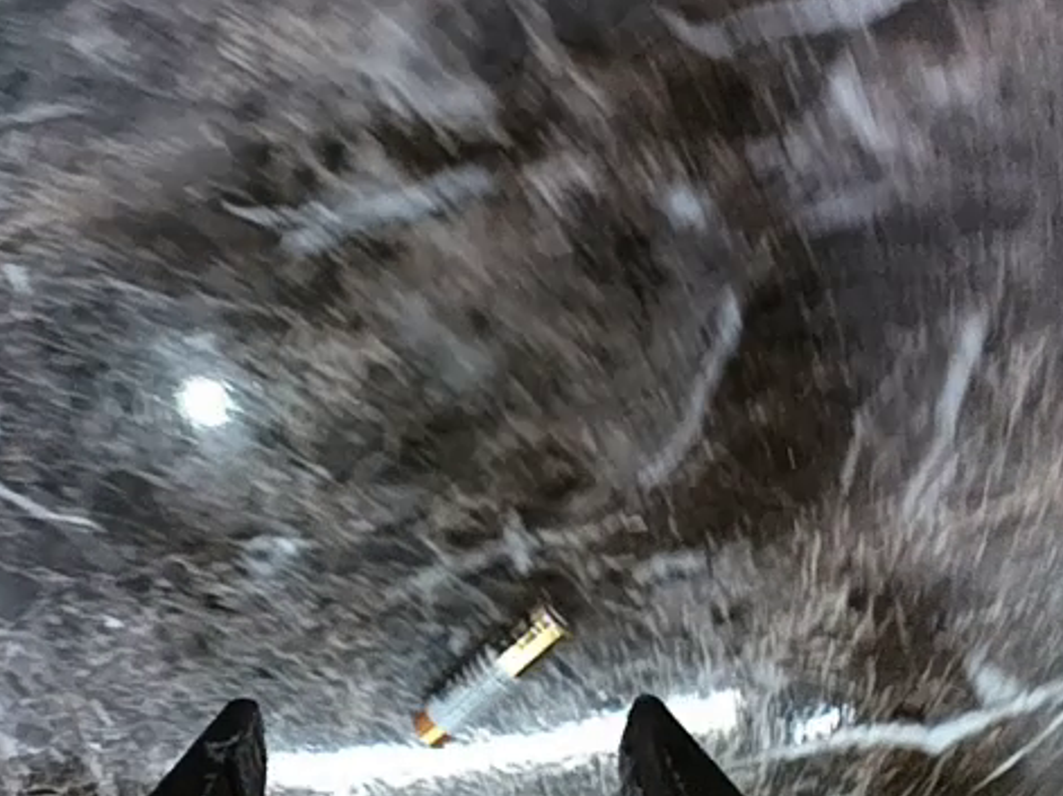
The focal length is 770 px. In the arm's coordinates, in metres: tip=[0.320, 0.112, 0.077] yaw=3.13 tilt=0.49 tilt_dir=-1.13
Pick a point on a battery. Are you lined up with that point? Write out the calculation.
Battery: at (488, 670)
Where the gripper would land: (514, 586)
Error right in the picture ≈ -0.004 m
Error up in the picture ≈ -0.016 m
Picture right, in the arm's axes = (cos(yaw), sin(yaw)) = (cos(3.13), sin(3.13)) = (-1.000, 0.012)
Picture up, in the arm's axes = (-sin(yaw), cos(yaw)) = (-0.012, -1.000)
Move = error right * picture right + error up * picture up = -0.004 * (-1.000, 0.012) + (-0.016) * (-0.012, -1.000) = (0.004, 0.016) m
New position = tip + move = (0.320, 0.112) + (0.004, 0.016) = (0.324, 0.128) m
Distance to move = sqrt(0.004^2 + 0.016^2) = 0.016 m
Lined up (within 0.02 m)? 0.016 < 0.02, so yes
